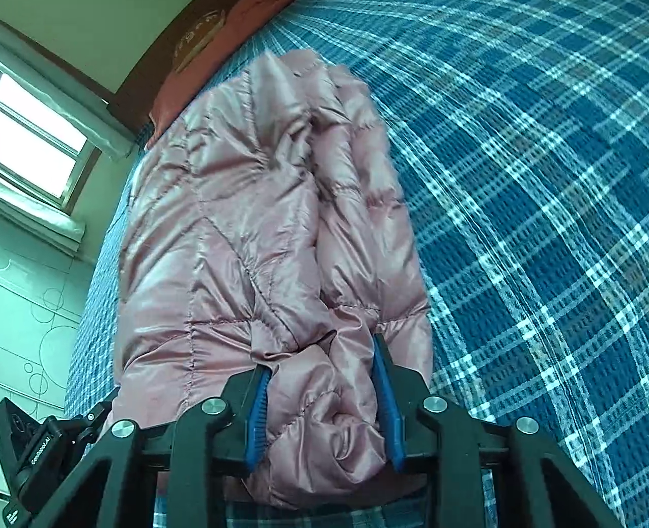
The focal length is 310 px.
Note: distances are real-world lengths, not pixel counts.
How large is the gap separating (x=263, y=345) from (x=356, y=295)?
0.04 metres

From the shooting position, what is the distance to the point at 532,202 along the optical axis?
0.12 m

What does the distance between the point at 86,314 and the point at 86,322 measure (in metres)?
0.09

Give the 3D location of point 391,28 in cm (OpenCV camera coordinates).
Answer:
(7.4, -26.4, 27.4)

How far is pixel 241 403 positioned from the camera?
0.08 metres

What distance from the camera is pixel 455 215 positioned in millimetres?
141

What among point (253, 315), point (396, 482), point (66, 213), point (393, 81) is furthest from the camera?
point (66, 213)

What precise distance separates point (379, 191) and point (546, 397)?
11.6 centimetres

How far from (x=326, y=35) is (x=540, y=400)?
519 mm

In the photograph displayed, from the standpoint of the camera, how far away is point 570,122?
0.11 meters

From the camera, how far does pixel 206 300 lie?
0.422ft

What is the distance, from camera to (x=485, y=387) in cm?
10.1

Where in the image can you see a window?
(10, 130)

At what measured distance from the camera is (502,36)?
166 millimetres

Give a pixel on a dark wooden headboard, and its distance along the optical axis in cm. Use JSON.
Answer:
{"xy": [219, 19], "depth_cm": 105.5}

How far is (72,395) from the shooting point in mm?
557

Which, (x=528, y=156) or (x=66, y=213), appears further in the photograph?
(x=66, y=213)

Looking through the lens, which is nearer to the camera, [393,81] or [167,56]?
[393,81]

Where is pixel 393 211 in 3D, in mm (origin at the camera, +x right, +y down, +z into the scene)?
(32, -24, 142)

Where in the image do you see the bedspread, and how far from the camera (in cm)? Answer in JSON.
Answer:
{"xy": [549, 181], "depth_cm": 11.3}
